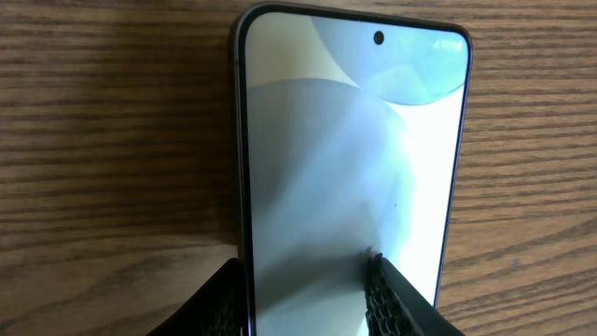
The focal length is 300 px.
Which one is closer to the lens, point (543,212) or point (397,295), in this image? Point (397,295).
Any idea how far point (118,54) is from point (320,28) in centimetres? Roughly 6.0 cm.
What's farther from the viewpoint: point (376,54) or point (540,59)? Point (540,59).
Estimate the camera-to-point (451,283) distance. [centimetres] Roughly 12.6 cm.
